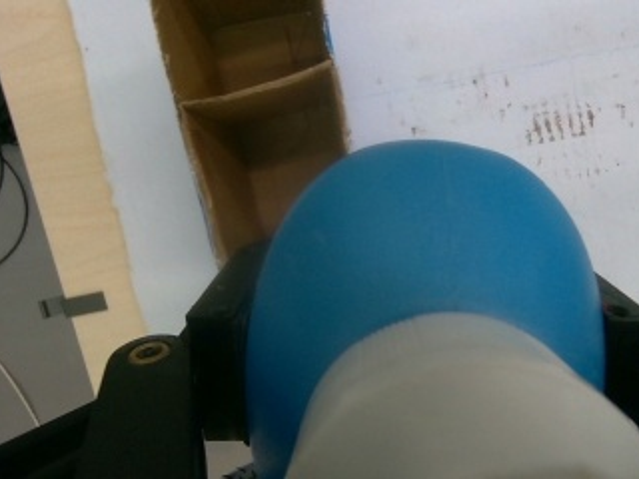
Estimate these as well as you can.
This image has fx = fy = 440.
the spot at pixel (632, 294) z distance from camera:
440 mm.
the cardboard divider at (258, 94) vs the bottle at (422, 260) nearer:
The bottle.
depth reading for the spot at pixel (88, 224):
473 mm.
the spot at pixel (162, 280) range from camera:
470 mm.
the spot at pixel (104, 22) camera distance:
434 mm.
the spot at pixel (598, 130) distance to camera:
419 mm.
